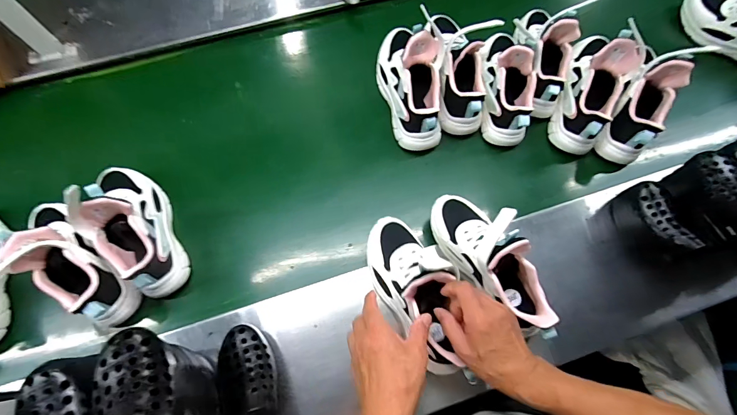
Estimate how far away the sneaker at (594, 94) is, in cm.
66.6
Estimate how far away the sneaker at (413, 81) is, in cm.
65.9
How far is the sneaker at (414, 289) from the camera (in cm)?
52.1
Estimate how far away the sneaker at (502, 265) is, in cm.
51.3
